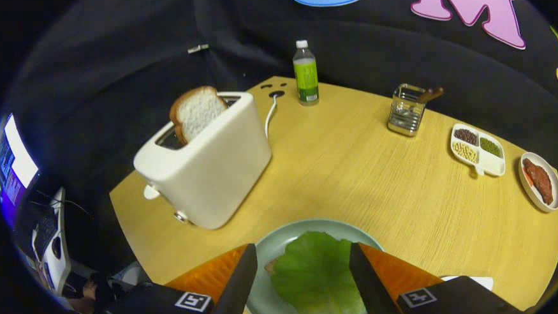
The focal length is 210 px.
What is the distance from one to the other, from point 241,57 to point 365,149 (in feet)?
2.50

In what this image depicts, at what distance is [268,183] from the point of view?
15.19 inches

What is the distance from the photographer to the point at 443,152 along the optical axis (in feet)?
1.15

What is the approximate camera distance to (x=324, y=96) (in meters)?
0.61

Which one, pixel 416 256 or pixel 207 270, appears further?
pixel 416 256

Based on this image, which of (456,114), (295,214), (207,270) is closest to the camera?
(207,270)

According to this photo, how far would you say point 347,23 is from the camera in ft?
1.59

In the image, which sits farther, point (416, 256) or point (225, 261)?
point (416, 256)

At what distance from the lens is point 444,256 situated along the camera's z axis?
0.664 ft

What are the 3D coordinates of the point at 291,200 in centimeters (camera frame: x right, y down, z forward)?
(2.1, 8.4, 34.9)

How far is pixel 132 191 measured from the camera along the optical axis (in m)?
0.45

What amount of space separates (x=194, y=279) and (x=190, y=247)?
265 mm

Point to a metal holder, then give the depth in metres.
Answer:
(407, 111), 0.378 metres

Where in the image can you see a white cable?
(266, 127)

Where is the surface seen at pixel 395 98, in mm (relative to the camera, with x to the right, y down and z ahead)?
(243, -148, 382)

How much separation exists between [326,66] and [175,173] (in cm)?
63.8

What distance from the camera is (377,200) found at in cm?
31.2

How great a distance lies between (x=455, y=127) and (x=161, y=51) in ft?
3.81

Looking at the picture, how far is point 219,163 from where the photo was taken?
285 millimetres

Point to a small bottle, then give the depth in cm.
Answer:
[305,74], 50.8 cm

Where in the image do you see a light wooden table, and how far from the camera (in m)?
(375, 184), 0.337 m

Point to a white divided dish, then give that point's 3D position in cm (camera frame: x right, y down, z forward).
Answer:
(477, 149), at (43.7, -2.8, 30.7)

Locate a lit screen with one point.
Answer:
[14,168]
